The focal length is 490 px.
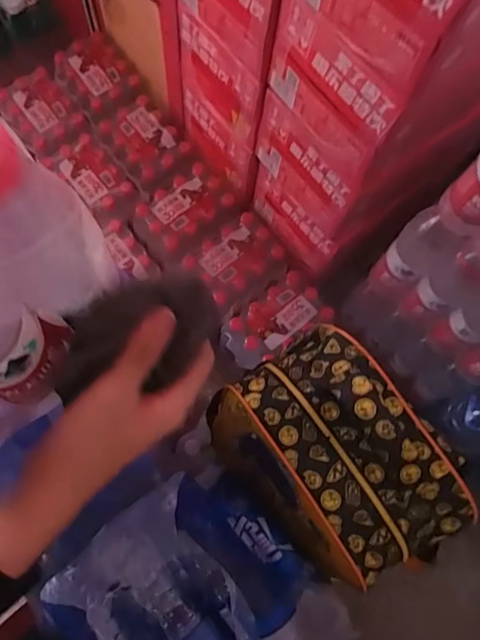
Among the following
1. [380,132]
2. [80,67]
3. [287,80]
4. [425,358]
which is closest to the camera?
[380,132]

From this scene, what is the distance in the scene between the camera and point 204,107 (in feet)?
3.789

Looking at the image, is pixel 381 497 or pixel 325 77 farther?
pixel 325 77

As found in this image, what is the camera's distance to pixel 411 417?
50.7 centimetres

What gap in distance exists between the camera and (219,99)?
107.7 cm

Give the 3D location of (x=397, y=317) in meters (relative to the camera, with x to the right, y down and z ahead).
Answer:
(0.344, -0.001, 1.106)

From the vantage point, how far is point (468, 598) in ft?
3.825

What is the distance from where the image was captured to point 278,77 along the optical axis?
890mm

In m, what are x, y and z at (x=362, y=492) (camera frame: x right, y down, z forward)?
(0.123, 0.176, 0.489)

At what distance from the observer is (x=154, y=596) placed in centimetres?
43.7

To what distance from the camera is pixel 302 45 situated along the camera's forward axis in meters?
0.807

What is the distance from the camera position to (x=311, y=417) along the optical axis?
0.510 m

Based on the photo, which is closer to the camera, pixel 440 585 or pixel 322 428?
pixel 322 428

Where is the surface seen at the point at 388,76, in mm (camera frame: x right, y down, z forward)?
(198, -326, 709)

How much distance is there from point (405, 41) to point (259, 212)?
593 mm

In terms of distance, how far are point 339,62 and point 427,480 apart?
60.0 centimetres

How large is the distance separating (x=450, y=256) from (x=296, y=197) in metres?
0.330

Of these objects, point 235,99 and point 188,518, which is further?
point 235,99

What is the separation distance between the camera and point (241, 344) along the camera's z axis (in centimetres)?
117.0

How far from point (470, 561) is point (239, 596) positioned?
1078mm

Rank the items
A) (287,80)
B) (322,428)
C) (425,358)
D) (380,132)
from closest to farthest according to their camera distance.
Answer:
(322,428), (380,132), (287,80), (425,358)

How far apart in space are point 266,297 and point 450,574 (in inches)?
33.27

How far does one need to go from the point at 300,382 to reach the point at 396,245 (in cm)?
52.3
